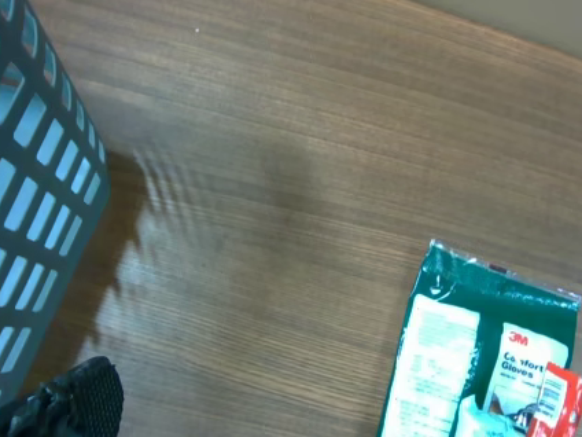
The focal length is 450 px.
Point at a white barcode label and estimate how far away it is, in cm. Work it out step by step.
Position in the image: (552, 395)
Edge pixels: (545, 420), (557, 377)
Span in pixels = sqrt((557 - 545)^2 + (420 - 377)^2) = 45 px
Real span ≈ 3.4 cm
Distance from the camera = focal length * real span / span in pixels = 450 * 3.4 / 45 = 34.0 cm
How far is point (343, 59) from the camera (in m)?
0.410
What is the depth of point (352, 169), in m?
0.379
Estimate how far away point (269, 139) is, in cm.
37.7
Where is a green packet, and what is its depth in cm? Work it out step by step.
Position in the image: (487, 326)
Edge pixels: (397, 353), (540, 387)
Span in pixels = sqrt((540 - 397)^2 + (387 - 353)^2) = 147 px
Real span ≈ 11.2 cm
Distance from the camera = focal length * real span / span in pixels = 450 * 11.2 / 147 = 34.3 cm
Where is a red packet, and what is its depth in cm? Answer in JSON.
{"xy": [552, 426], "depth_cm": 32.8}
